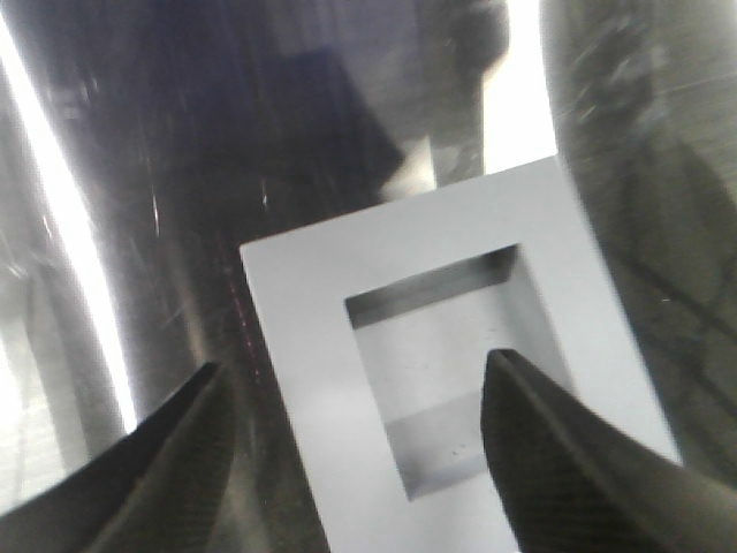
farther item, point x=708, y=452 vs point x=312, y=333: Point x=708, y=452
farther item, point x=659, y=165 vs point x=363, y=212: Point x=659, y=165
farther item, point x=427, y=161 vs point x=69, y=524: Point x=427, y=161
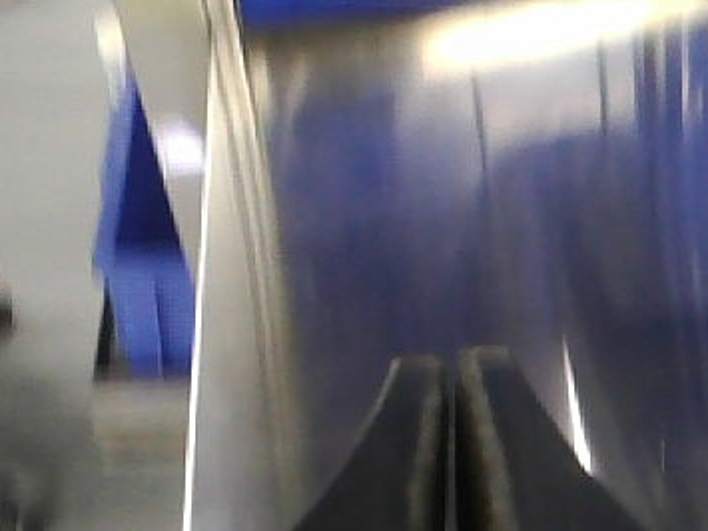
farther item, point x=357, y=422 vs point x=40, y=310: Point x=40, y=310
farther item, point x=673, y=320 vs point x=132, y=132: Point x=132, y=132
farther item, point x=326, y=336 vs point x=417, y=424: Point x=326, y=336
